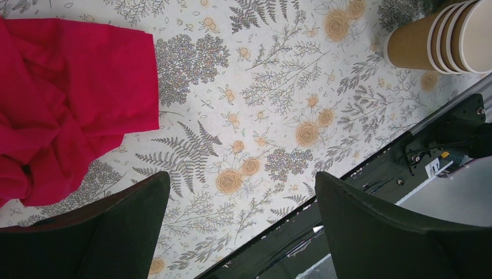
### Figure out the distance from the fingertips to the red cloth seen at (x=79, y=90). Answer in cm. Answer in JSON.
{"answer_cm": 25.0}

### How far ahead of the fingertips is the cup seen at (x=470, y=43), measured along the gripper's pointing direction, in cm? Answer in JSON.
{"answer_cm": 19.6}

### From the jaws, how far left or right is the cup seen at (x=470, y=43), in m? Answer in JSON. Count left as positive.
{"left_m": -0.266}

